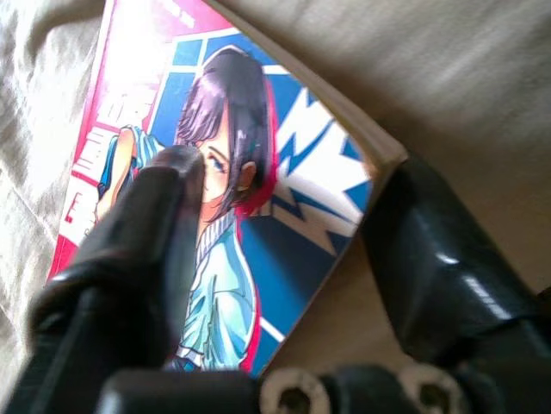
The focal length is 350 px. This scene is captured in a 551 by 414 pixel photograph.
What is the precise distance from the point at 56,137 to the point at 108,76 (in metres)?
0.07

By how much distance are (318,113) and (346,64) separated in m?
0.03

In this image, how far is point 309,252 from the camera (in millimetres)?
85

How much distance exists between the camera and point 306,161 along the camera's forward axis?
8.1 cm

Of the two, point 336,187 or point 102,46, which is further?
point 102,46

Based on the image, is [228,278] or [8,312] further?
[8,312]

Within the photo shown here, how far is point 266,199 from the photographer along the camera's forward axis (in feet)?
0.31

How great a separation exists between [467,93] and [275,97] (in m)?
0.05

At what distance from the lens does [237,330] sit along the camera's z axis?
0.11m

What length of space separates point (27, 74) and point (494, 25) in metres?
0.24

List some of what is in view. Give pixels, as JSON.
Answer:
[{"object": "comic book", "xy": [216, 191]}]

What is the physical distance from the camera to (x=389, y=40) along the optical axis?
0.09 meters

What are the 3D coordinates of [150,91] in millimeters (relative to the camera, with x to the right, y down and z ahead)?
(-49, -46, 137)

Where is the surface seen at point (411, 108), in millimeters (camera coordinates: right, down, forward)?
(35, -24, 85)

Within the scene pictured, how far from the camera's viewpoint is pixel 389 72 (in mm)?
88

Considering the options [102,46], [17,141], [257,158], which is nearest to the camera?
[257,158]

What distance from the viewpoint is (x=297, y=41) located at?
109 mm

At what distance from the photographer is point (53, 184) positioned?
0.668 ft
